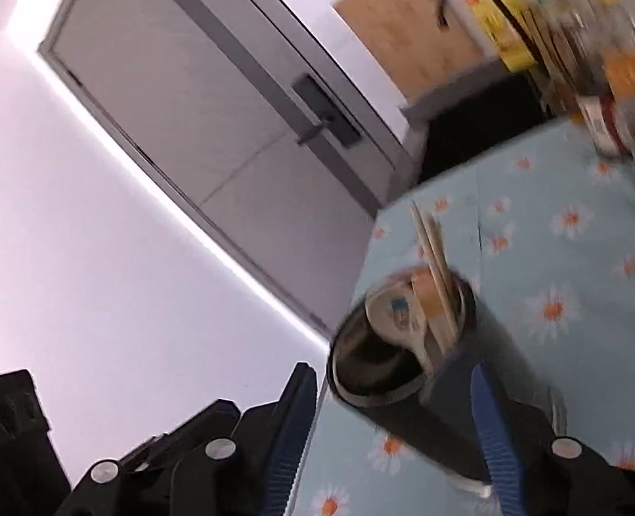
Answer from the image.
camera-to-pixel (174, 6) distance (centimetres) = 109
camera-to-pixel (474, 303) distance (centimetres) = 21
camera-to-pixel (204, 172) distance (centimetres) = 154
camera-to-pixel (437, 505) distance (centimetres) = 29
